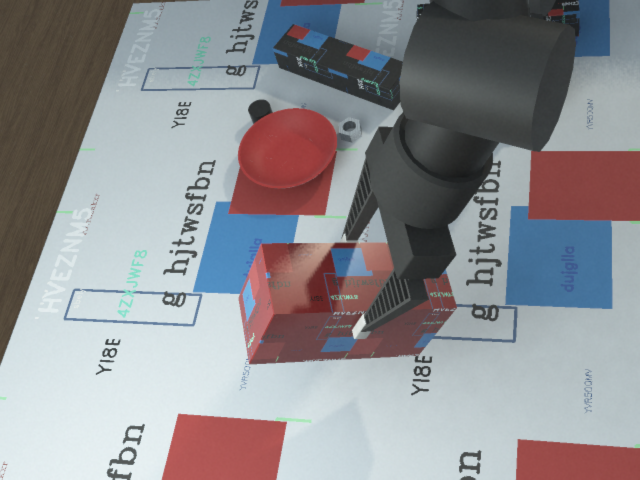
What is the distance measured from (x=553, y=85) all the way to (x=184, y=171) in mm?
663

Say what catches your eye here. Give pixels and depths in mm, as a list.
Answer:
- box (328,304): 777 mm
- nut (351,134): 1120 mm

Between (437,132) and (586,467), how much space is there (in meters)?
0.414

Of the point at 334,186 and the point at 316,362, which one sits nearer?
the point at 316,362

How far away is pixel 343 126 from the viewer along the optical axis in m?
1.133

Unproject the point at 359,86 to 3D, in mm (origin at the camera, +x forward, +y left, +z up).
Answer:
(1146, -48, 188)

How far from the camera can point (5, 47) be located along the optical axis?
8.171ft

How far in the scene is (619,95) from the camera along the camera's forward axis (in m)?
1.090

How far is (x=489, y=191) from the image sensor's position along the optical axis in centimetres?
105.2

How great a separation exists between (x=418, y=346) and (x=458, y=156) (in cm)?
29.5

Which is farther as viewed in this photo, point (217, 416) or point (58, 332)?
point (58, 332)

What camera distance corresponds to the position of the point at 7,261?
2.082m

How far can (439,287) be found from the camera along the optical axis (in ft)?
2.686

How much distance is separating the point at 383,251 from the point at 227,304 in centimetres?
27.4

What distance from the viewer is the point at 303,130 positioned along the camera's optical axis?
3.761ft

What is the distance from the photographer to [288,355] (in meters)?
0.829

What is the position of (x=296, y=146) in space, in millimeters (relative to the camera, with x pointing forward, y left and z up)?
(1139, 29, 114)
